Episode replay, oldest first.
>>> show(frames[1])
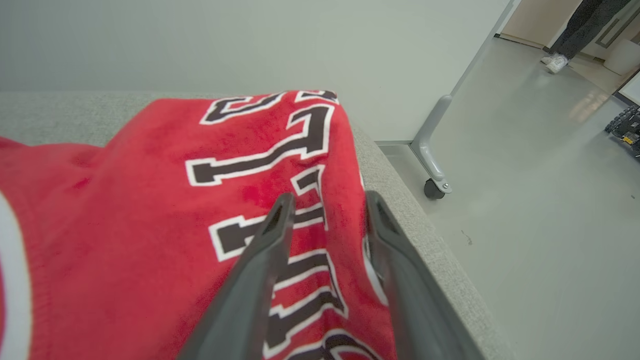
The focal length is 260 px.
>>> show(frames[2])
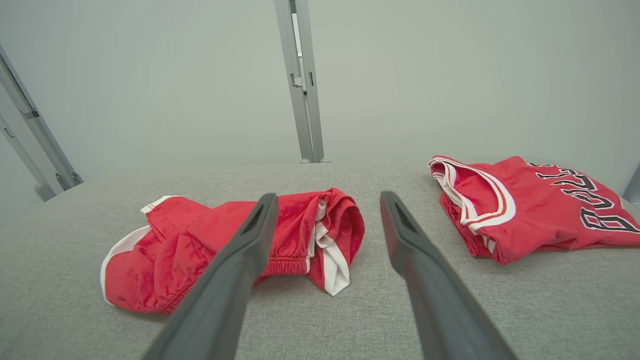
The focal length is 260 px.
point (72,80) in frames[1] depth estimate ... 40.5 centimeters
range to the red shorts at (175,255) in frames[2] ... 24.6 centimeters
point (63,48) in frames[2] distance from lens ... 76.0 centimeters
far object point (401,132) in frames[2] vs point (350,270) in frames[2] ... point (401,132) in frames[2]
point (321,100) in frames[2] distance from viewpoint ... 73.4 centimeters
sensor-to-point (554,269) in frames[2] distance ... 23.9 centimeters
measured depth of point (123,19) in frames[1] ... 37.2 centimeters
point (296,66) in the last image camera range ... 70.0 centimeters
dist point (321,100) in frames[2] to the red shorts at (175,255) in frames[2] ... 59.2 centimeters
